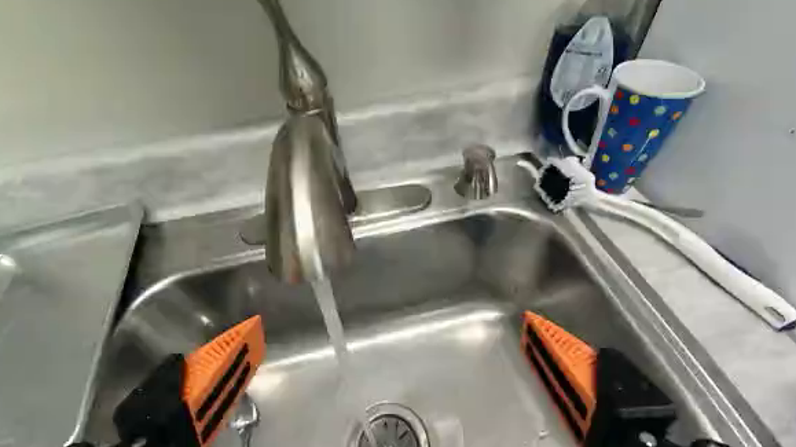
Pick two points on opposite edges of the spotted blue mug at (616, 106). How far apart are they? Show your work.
Physical size ≈ 10.1 cm
Opposite edges: (590, 87), (662, 141)
Apparent size = √((662 - 590)² + (141 - 87)²) = 90 px
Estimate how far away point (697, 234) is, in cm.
37.2
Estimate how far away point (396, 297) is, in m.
0.504
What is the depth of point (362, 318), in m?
0.518
